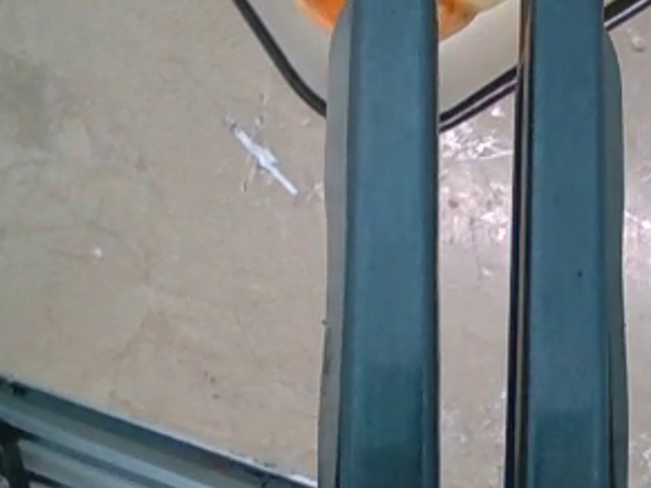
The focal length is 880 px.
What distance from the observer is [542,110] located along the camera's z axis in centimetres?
8.0

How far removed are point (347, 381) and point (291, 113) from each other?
9.52 inches

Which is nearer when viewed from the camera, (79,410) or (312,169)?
(312,169)

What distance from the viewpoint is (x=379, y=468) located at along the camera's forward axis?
76 millimetres

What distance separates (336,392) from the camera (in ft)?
0.26

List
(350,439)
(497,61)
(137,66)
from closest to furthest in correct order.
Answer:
(350,439) → (497,61) → (137,66)

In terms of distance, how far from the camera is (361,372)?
77mm

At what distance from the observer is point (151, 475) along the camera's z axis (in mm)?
458

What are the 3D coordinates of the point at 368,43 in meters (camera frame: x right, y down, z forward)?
(0.004, -0.018, 0.081)

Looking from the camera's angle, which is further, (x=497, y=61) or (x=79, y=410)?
(x=79, y=410)

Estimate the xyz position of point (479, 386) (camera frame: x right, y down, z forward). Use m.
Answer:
(0.057, 0.052, 0.319)

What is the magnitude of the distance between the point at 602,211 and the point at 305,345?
286mm

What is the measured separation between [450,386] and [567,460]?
255 mm

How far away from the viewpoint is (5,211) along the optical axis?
0.42 m

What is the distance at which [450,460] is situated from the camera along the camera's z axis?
0.34 meters

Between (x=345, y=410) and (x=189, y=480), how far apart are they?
1.264 feet

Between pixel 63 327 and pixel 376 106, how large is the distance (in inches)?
15.18

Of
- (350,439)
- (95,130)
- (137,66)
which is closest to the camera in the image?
(350,439)

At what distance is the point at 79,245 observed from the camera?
40.7 cm

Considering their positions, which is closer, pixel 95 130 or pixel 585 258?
pixel 585 258

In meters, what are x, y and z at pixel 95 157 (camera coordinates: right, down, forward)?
(-0.093, -0.035, 0.376)

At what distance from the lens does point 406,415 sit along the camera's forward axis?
0.08 m

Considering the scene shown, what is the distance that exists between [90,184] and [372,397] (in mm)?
326
